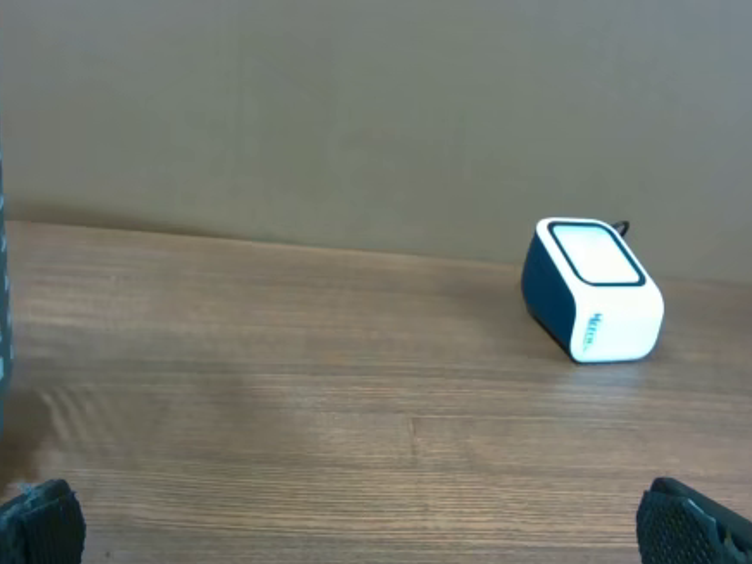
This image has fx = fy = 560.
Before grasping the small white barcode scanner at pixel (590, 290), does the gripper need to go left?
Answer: nope
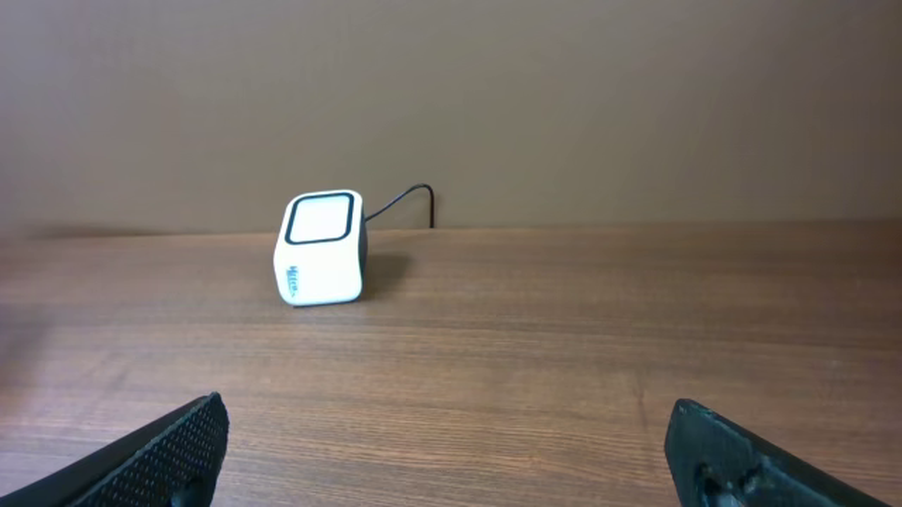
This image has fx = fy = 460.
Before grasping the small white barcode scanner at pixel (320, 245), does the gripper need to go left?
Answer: yep
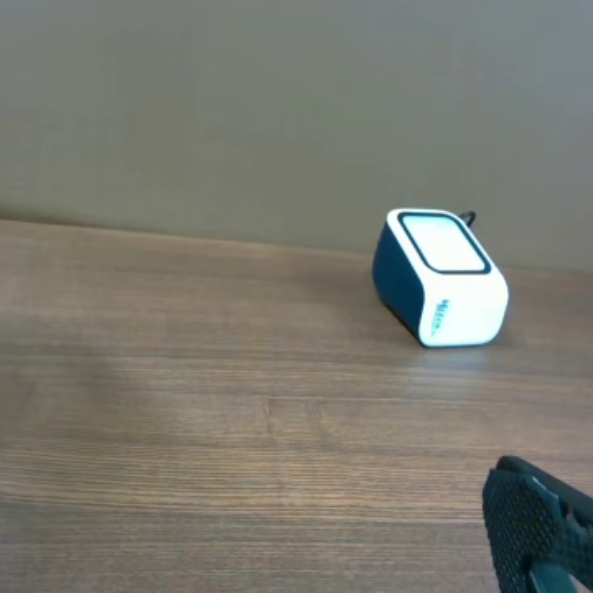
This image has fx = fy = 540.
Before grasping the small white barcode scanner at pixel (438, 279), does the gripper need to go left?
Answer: nope
